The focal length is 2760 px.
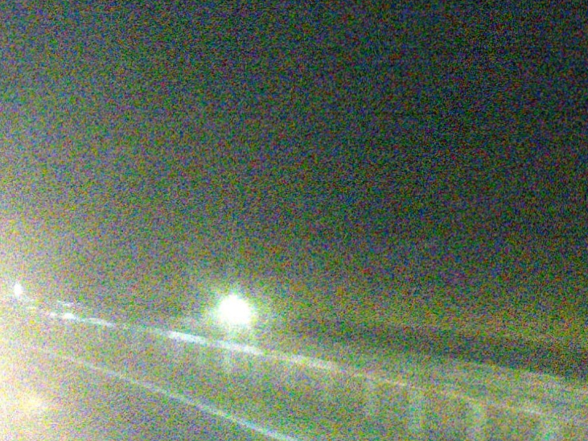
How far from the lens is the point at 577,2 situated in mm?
31474

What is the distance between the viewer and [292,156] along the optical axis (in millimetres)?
49844

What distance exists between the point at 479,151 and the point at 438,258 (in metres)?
3.14

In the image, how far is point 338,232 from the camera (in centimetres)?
4211

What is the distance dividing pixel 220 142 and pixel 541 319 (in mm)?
32610

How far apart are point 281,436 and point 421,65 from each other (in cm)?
1815

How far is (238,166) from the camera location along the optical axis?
55462 mm

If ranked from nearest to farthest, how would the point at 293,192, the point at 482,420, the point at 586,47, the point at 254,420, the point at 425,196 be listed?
the point at 482,420 → the point at 254,420 → the point at 586,47 → the point at 425,196 → the point at 293,192

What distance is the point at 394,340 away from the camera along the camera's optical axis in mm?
31948

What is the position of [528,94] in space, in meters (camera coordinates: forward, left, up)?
(33.54, -2.82, 1.51)

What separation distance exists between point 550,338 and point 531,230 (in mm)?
6757

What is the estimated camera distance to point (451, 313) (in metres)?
30.5

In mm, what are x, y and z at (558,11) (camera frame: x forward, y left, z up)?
(32116, -3052, 2389)

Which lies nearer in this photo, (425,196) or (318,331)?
(318,331)

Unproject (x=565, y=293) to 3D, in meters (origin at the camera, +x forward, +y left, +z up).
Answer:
(27.24, -2.66, -0.71)

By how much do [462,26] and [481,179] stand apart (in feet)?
8.75

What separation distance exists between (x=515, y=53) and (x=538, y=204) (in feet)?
16.8

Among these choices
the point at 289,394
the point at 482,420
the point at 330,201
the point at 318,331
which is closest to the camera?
the point at 482,420

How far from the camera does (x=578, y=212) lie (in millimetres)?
31365

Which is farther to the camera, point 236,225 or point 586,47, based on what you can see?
point 236,225

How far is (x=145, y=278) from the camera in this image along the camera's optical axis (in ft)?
175

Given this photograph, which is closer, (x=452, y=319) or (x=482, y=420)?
(x=482, y=420)

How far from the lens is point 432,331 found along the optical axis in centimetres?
3055
